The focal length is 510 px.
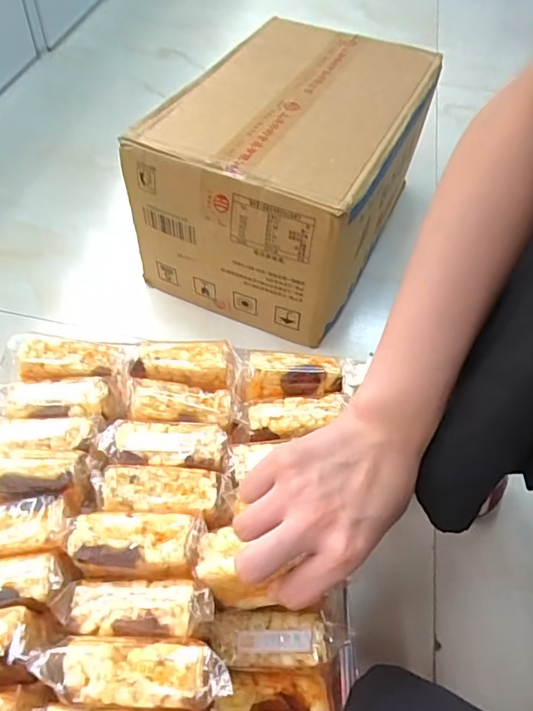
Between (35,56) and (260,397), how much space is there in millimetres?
1076

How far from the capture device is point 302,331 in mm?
604

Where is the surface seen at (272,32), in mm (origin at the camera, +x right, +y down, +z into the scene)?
(9, -431, 684)

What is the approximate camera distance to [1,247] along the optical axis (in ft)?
2.35

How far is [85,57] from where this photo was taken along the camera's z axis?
3.626 feet

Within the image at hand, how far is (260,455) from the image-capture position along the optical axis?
0.36 m

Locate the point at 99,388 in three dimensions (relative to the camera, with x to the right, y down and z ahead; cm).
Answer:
(-12.8, 2.5, 39.3)

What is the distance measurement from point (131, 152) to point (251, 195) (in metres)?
0.14

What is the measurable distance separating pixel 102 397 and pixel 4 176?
0.58 meters

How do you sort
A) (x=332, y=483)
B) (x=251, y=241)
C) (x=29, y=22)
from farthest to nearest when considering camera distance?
(x=29, y=22) → (x=251, y=241) → (x=332, y=483)

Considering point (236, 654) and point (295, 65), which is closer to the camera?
point (236, 654)

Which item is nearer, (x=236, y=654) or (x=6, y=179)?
(x=236, y=654)

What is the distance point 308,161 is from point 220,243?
12.4 centimetres

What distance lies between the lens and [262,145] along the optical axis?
538 millimetres

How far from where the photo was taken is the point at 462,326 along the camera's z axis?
29.8cm

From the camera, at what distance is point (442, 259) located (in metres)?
0.30

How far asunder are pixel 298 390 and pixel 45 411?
19.5 centimetres

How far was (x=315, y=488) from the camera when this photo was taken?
0.28 m

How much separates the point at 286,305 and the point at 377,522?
1.109 feet

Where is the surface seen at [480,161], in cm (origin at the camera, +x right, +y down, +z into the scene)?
(12.3, -11.1, 29.5)

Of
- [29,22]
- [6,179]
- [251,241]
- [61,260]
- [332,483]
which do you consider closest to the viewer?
[332,483]

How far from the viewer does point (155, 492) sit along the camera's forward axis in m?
0.35

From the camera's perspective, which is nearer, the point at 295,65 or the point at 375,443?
the point at 375,443
